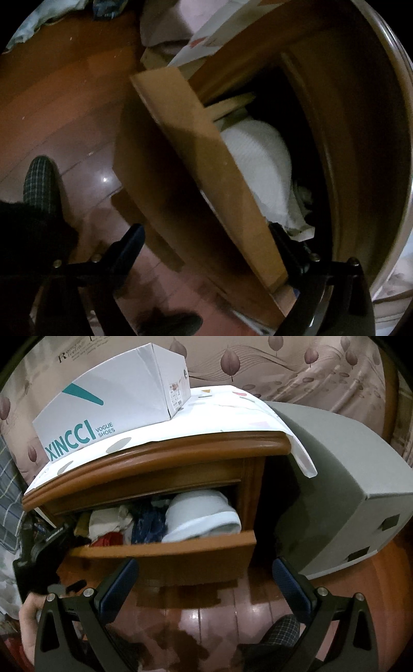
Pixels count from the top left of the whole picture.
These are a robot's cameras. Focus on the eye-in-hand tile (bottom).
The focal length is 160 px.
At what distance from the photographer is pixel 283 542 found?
1.189 feet

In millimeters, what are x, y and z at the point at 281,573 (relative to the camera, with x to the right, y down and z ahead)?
(50, 41, 91)

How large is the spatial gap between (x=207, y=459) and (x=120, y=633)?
2.205ft

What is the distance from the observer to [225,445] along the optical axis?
13.7 cm

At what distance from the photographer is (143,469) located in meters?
0.15

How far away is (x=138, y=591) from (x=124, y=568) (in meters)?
0.56

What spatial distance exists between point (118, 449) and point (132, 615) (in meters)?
0.60

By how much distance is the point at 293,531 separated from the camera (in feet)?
1.01

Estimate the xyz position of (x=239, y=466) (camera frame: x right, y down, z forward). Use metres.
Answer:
(0.043, -0.056, 0.193)

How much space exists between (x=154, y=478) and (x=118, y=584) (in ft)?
0.48

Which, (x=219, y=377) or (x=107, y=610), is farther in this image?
(x=219, y=377)

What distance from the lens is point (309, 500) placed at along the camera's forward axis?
231mm

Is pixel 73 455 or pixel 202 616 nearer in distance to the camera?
pixel 73 455

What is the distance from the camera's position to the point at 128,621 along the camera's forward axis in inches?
17.71

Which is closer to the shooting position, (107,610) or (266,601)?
(107,610)

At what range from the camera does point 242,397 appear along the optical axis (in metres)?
0.25

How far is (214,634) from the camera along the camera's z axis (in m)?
0.40

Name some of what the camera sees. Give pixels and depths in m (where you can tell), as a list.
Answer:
- patterned cloth [232,411]: 0.173 m
- grey box [343,480]
- cream cloth [109,521]
- white shoe box [111,406]: 0.147 m
- folded white garment [204,514]
